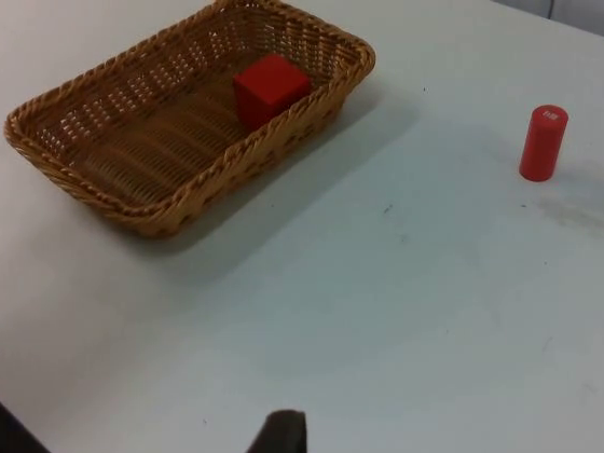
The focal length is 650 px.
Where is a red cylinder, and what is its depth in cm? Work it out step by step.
Position in the image: (548, 119)
Edge pixels: (534, 180), (552, 106)
Apparent span = √((552 - 534)² + (180 - 106)²) = 76 px
Physical span ≈ 6.4 cm
Depth = focal length · physical span / apparent span = 650 · 6.4 / 76 = 54.7 cm
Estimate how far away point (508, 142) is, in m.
0.611
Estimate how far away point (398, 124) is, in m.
0.636
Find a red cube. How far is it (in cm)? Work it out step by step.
Position in the image: (271, 85)
Edge pixels: (236, 108), (297, 67)
Apparent span = √((297 - 236)² + (108 - 67)²) = 73 px
Physical span ≈ 6.6 cm
Depth = focal length · physical span / apparent span = 650 · 6.6 / 73 = 58.8 cm
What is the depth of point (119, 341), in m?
0.481
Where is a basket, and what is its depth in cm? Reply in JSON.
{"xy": [141, 137], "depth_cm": 61.6}
